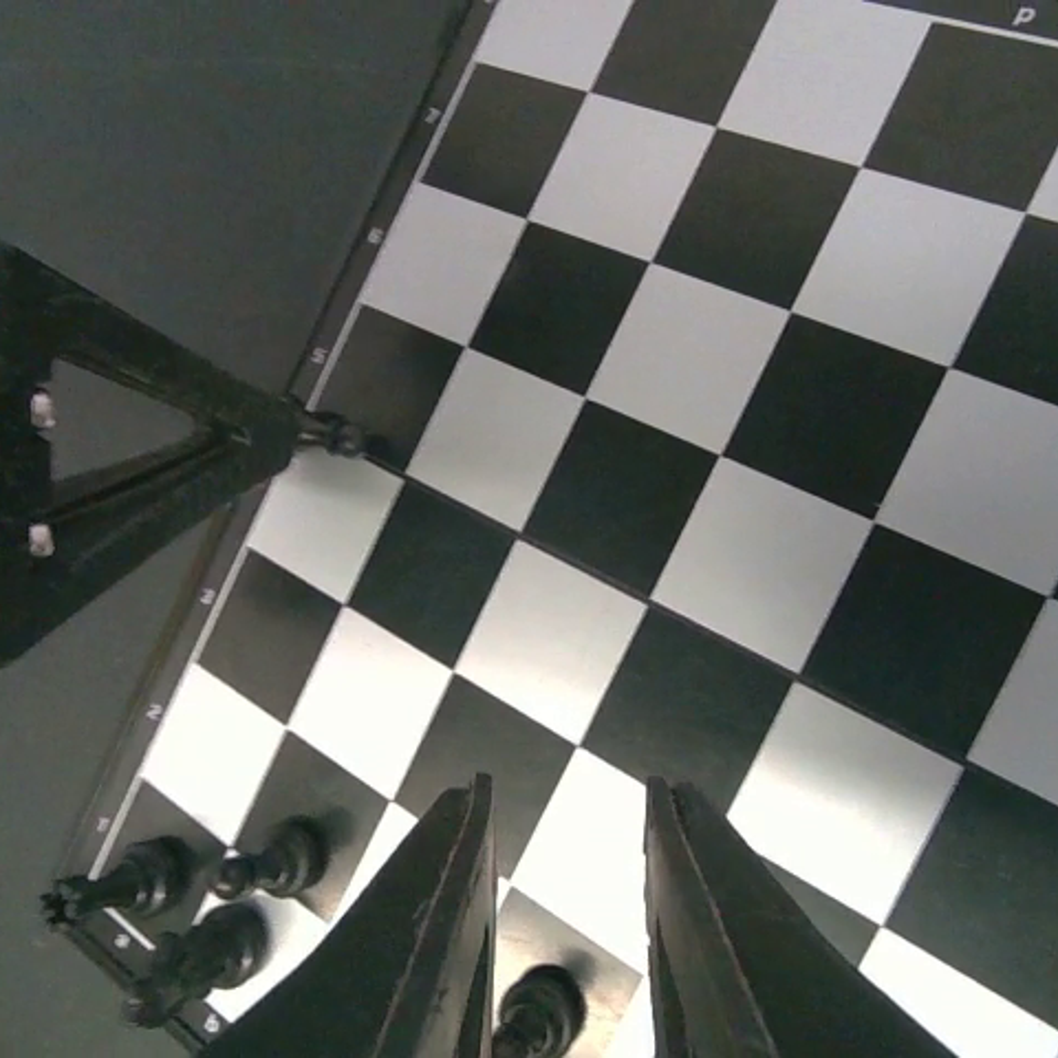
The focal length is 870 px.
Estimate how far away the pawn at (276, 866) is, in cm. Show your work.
True size ≈ 2.5 cm
Edge pixels: (227, 899), (323, 837)
Size in pixels = sqrt((323 - 227)^2 + (899 - 837)^2) = 114 px
Depth = focal length * true size / size in pixels = 870 * 2.5 / 114 = 19.1 cm
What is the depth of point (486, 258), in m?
0.195
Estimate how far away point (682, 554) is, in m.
0.171
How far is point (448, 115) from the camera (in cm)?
20.4
